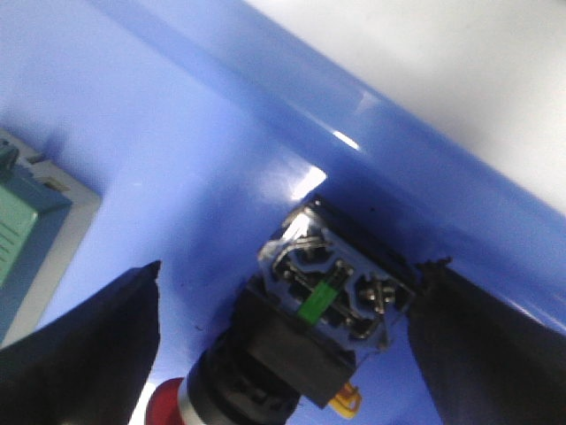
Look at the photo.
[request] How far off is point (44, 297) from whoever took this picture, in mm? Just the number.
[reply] 146
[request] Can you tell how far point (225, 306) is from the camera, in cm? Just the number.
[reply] 14.1
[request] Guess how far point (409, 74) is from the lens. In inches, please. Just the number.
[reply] 4.9
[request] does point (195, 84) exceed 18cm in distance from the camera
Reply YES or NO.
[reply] NO.
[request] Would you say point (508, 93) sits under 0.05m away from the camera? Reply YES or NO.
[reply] NO.
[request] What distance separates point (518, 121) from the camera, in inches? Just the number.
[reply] 4.7
